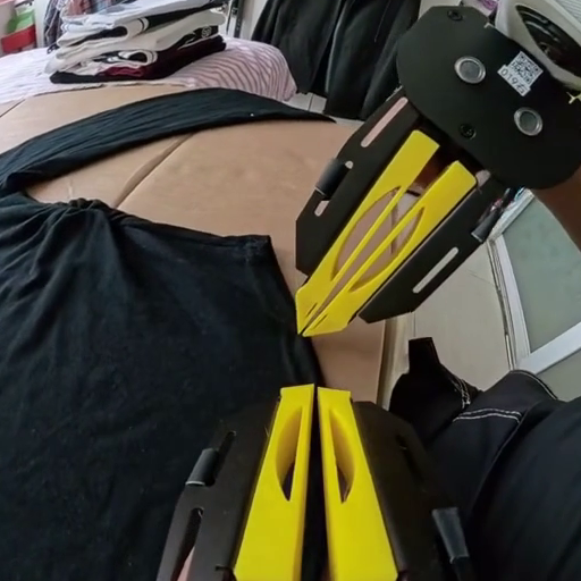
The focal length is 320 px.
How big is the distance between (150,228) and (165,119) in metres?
0.287

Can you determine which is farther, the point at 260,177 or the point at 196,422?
the point at 260,177

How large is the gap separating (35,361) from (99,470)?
0.108 meters

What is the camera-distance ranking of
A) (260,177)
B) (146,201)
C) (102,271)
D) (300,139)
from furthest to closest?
(300,139) → (260,177) → (146,201) → (102,271)

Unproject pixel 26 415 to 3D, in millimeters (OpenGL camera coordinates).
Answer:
(-205, -78, -184)

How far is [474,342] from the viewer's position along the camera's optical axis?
1.459m

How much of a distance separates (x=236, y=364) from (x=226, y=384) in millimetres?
18

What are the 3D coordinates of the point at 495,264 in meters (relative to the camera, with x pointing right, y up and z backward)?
(1.347, 0.249, -1.921)

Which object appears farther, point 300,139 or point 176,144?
point 300,139

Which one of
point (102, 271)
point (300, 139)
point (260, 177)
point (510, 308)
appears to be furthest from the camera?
point (510, 308)

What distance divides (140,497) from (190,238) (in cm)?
22.9

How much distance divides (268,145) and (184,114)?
0.161m

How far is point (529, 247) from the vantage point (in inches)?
64.60

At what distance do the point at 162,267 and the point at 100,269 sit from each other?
0.195ft

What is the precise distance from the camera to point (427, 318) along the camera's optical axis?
57.95 inches

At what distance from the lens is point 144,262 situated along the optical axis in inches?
11.07

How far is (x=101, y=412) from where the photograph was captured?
0.200 meters

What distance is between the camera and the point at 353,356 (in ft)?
0.898

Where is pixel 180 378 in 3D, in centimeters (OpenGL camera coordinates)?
(-8.4, -6.3, -22.8)

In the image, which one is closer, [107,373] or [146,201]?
[107,373]

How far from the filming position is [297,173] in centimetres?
44.1

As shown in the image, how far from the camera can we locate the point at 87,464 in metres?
0.175

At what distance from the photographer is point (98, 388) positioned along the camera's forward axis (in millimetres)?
210
